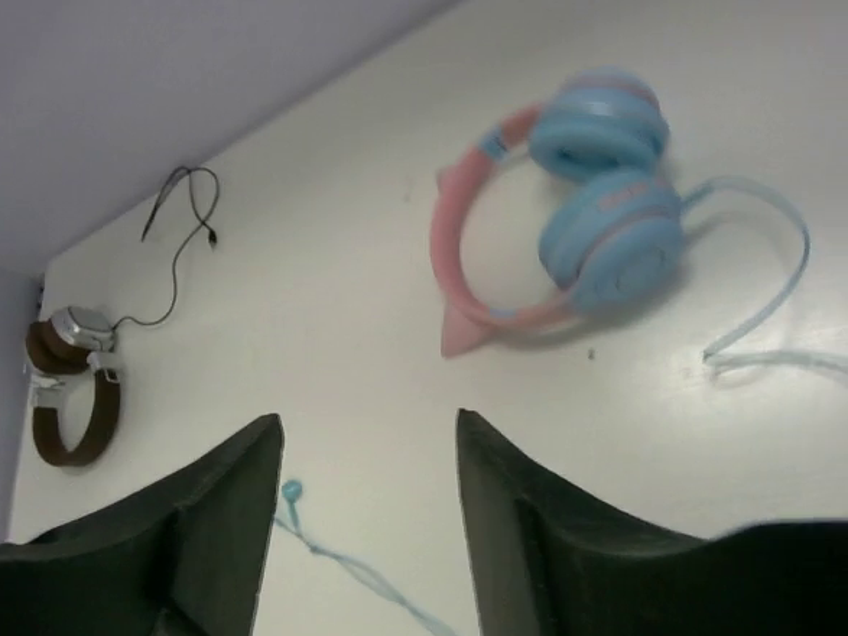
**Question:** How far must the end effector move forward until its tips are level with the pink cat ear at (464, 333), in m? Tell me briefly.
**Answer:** About 0.218 meters along the axis.

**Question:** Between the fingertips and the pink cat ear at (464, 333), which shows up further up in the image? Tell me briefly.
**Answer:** In the image, the pink cat ear at (464, 333) appears further up.

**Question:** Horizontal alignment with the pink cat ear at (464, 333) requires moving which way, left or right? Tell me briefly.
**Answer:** Right for the pink cat ear at (464, 333).

